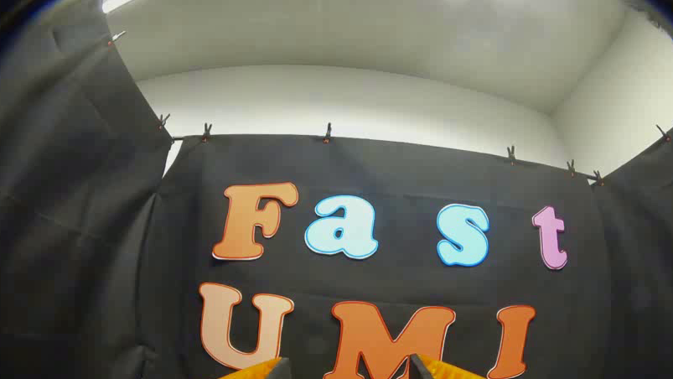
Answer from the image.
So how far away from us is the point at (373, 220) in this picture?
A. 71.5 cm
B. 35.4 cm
A
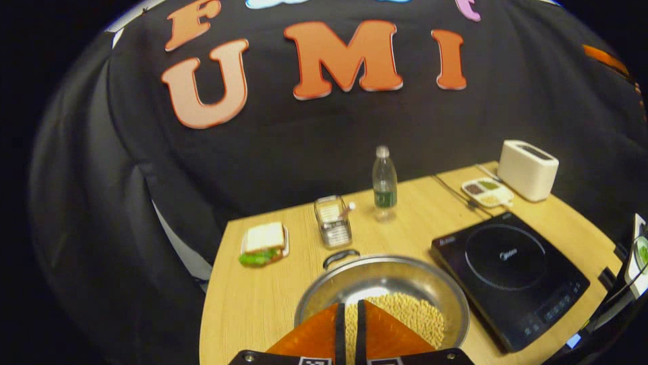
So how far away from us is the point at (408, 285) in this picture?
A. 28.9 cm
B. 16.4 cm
A
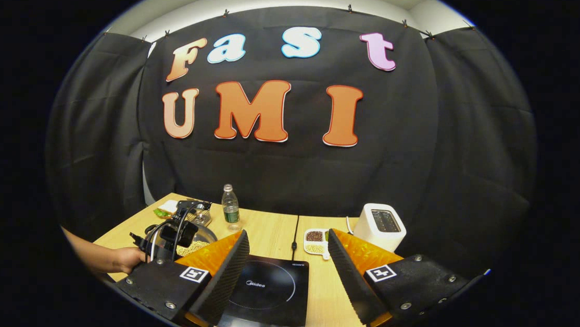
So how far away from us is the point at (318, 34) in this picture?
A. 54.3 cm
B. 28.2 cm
A
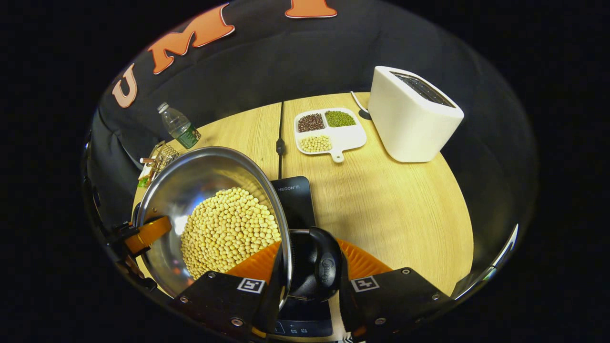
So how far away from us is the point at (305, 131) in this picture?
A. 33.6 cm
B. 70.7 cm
A
